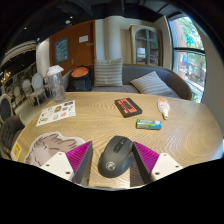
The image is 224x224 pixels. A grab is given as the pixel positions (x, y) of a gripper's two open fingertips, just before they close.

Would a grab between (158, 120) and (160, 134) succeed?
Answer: Yes

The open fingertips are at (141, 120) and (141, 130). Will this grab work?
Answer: Yes

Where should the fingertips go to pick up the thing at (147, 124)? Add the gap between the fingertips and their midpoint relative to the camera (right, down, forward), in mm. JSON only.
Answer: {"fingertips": [[150, 119], [150, 133]], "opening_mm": 72, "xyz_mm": [131, 49, 277]}

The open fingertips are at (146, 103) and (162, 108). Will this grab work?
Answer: No

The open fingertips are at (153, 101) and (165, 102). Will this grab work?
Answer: No

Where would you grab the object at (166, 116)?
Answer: [[155, 106], [170, 109]]

